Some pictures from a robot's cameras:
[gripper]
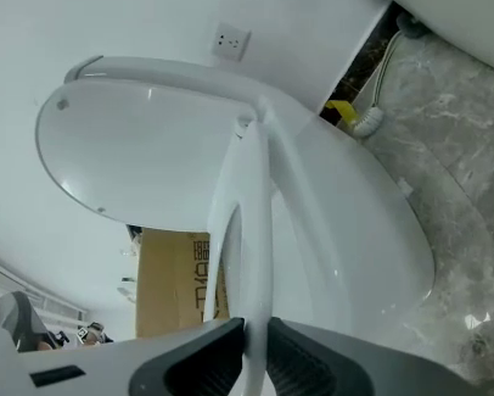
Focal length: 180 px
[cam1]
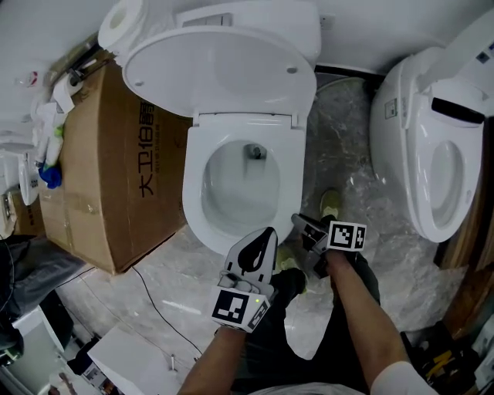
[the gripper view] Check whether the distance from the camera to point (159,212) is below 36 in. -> yes
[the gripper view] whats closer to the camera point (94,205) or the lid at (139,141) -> the lid at (139,141)
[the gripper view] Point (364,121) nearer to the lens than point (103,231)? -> yes
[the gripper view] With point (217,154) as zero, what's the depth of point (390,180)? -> 3.8 in
